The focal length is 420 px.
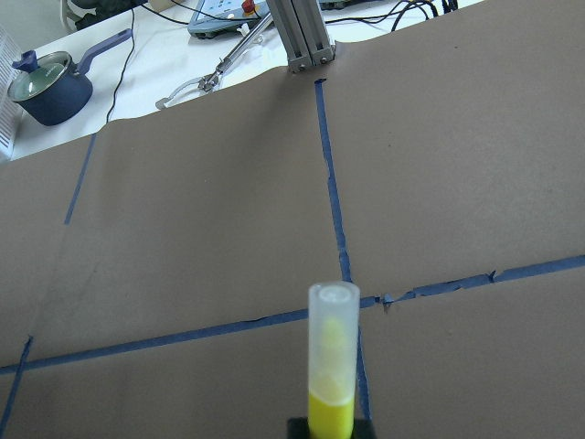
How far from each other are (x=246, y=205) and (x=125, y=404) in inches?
9.90

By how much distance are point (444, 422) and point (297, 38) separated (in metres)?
0.489

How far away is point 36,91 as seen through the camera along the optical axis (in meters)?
0.940

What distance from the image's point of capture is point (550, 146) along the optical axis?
1.389ft

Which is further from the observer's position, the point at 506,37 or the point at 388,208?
the point at 506,37

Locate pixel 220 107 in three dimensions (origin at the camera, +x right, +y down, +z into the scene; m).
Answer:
(-0.112, -0.170, 0.649)

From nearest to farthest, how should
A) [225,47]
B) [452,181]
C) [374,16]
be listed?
1. [452,181]
2. [374,16]
3. [225,47]

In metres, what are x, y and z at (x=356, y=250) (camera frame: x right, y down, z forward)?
(0.064, 0.033, 0.434)

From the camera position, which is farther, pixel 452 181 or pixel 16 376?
pixel 16 376

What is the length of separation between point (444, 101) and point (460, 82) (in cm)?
3.4

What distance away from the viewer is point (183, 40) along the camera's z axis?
1.014 meters

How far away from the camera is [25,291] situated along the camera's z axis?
0.574 metres

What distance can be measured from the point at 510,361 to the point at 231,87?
1.754 feet

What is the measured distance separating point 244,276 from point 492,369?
0.254 m

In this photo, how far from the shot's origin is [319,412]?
0.132 meters

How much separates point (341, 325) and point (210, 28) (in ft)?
3.138

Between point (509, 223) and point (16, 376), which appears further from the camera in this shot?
point (16, 376)

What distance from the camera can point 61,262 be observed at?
58.0 centimetres

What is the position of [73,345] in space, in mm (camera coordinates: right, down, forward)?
(-257, 149, 493)

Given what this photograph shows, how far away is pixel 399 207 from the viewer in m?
0.445

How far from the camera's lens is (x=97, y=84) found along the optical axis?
3.418ft

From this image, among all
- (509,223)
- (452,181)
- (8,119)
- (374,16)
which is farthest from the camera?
(8,119)

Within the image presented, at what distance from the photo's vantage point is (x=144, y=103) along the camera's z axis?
918mm
